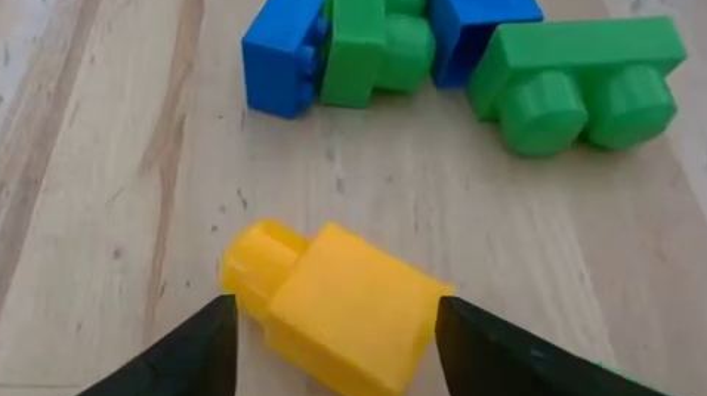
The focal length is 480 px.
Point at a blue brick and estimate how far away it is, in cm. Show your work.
Pixel: (283, 40)
Edge pixels: (245, 32), (321, 46)
Apparent size = √((321 - 245)² + (46 - 32)²) = 77 px
Real size ≈ 2.7 cm
Depth = focal length · real size / apparent size = 480 · 2.7 / 77 = 16.8 cm
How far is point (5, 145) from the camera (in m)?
0.172
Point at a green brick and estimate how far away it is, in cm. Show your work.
Pixel: (568, 77)
Edge pixels: (574, 22), (579, 134)
Apparent size = √((579 - 574)² + (134 - 22)²) = 112 px
Real size ≈ 3.9 cm
Depth = focal length · real size / apparent size = 480 · 3.9 / 112 = 16.7 cm
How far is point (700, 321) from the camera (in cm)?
14.5
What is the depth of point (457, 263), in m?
0.153
